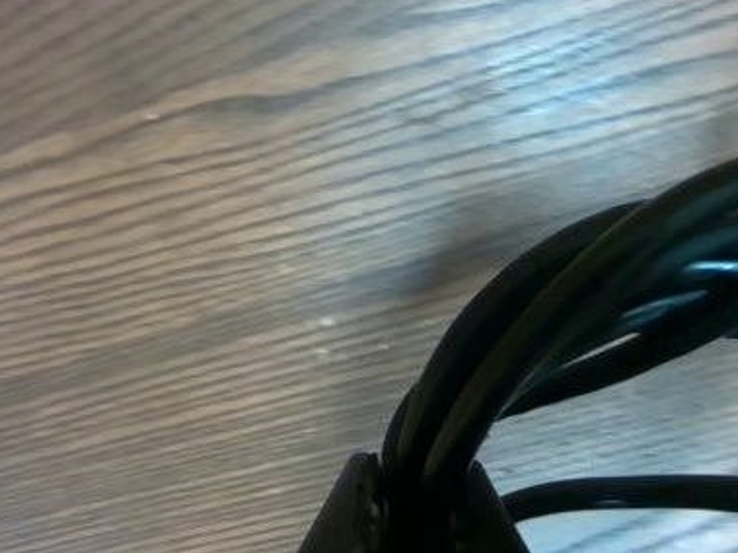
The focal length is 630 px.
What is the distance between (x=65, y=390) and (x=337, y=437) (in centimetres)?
9.8

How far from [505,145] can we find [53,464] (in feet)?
0.631

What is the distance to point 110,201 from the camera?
21.9cm

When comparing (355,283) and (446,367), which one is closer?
(446,367)

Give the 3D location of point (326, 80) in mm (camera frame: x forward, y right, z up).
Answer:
(199, -13, 61)

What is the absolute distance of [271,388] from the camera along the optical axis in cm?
21.6

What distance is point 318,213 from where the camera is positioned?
20.5 centimetres

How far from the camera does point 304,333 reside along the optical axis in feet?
0.692

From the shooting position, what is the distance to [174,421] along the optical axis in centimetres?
22.4

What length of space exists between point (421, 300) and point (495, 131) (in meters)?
0.058

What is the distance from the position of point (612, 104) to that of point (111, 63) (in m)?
0.160

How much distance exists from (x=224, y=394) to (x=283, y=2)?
0.129m

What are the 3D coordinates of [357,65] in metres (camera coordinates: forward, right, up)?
(0.197, -0.003, 0.066)

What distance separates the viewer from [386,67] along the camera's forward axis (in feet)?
0.639

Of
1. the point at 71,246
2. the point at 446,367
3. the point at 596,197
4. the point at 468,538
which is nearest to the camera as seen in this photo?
the point at 468,538

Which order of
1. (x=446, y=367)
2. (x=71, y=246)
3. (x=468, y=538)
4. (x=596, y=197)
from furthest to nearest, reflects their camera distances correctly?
1. (x=71, y=246)
2. (x=596, y=197)
3. (x=446, y=367)
4. (x=468, y=538)

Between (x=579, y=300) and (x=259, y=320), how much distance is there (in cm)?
14.5

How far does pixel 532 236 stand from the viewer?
0.632ft

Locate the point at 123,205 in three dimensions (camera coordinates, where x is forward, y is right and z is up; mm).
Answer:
(218, -81, 24)

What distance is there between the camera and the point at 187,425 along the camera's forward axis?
223 mm

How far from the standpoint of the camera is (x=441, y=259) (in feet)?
0.653

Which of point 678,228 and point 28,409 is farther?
point 28,409

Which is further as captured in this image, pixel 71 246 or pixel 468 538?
pixel 71 246
